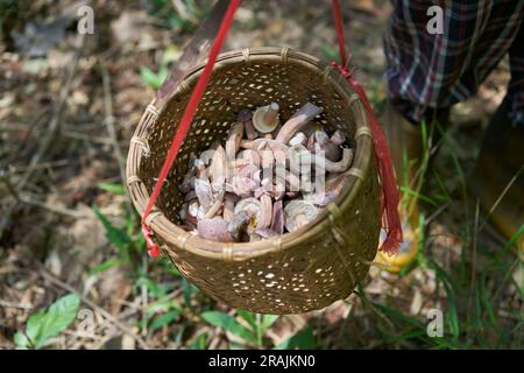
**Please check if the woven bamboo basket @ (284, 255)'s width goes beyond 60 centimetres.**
no

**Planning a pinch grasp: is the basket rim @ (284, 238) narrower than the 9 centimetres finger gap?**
no

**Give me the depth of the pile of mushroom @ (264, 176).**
From the lens, the pile of mushroom @ (264, 176) is about 87.4 centimetres away.

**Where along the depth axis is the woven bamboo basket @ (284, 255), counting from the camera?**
From the viewpoint of this photo, the woven bamboo basket @ (284, 255) is 75.5 centimetres away.

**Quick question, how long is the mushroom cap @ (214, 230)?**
The overall length of the mushroom cap @ (214, 230) works out to 3.5 centimetres.

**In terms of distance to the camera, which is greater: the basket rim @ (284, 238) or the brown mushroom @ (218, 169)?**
Comparing the brown mushroom @ (218, 169) and the basket rim @ (284, 238), the more distant object is the brown mushroom.

